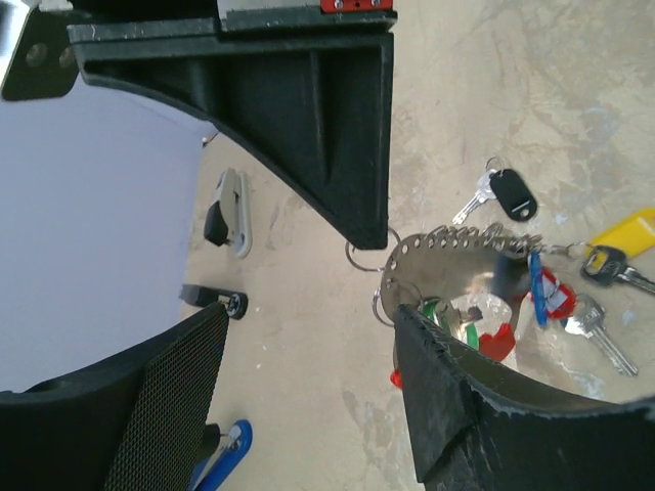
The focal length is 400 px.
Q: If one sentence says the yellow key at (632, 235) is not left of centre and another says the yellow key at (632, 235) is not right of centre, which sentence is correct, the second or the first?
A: the first
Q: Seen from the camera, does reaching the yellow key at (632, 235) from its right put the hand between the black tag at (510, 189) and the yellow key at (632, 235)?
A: no
